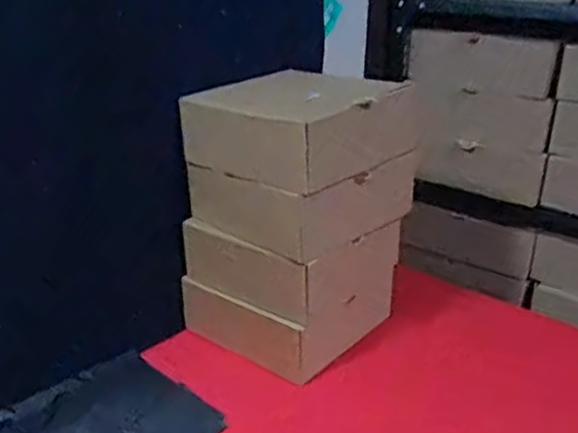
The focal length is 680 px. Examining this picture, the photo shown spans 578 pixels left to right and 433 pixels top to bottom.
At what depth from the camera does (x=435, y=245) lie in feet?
4.828

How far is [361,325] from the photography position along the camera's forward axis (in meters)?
1.217

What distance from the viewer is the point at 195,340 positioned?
1.111m

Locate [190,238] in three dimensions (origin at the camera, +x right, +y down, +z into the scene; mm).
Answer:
(-163, 37, 1117)

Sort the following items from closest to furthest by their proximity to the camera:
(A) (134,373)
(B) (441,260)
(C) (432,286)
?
(A) (134,373) < (C) (432,286) < (B) (441,260)

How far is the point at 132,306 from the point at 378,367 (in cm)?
42.1

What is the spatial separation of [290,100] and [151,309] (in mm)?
424

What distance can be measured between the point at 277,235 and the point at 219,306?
7.88 inches

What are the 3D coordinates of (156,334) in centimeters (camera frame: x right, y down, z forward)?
(-22.7, 20.2, 115.5)

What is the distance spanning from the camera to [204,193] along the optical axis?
41.47 inches

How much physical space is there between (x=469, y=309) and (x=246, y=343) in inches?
19.10

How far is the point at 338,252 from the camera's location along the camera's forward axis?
1.087 m

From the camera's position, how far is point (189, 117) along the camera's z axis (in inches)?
39.76

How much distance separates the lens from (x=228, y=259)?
42.33 inches

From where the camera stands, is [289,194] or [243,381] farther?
[243,381]

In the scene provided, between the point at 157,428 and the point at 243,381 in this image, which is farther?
the point at 243,381

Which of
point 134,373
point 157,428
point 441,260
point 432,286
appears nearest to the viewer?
point 157,428

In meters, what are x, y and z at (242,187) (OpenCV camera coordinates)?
(-0.069, -0.043, 0.997)

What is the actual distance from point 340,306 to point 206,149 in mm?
378

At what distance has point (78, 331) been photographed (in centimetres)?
108.7

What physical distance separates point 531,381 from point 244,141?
741mm

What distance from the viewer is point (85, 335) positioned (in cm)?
109.3
